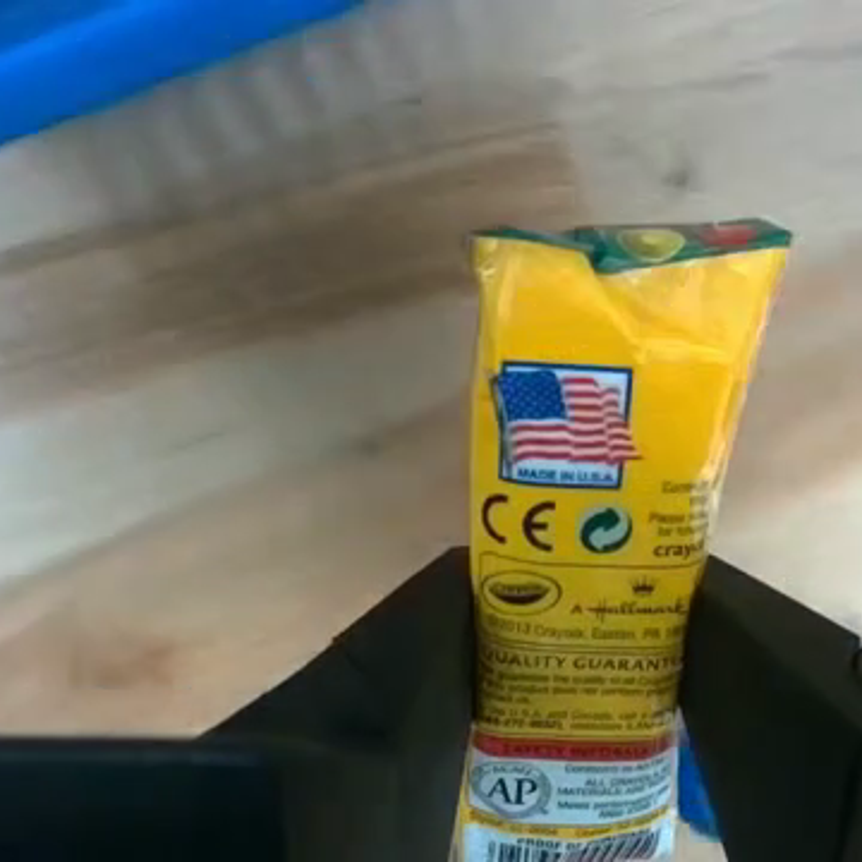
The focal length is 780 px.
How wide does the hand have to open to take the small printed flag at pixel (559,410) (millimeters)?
Close to 12 millimeters.

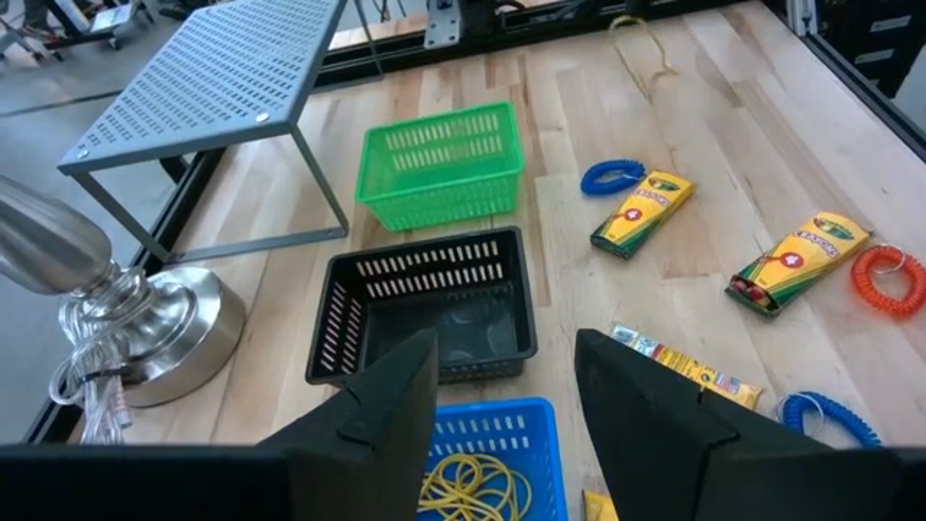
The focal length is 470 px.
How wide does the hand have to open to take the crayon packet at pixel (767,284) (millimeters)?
Close to 36 millimeters.

